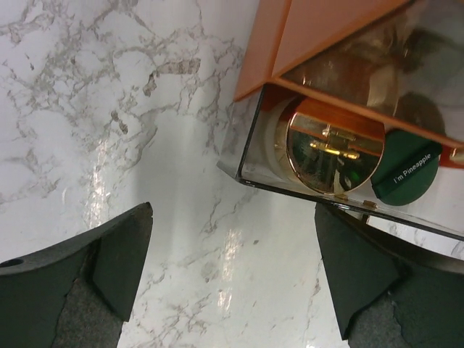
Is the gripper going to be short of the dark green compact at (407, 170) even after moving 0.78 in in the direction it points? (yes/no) yes
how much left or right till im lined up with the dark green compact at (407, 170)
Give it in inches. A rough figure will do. right: 4
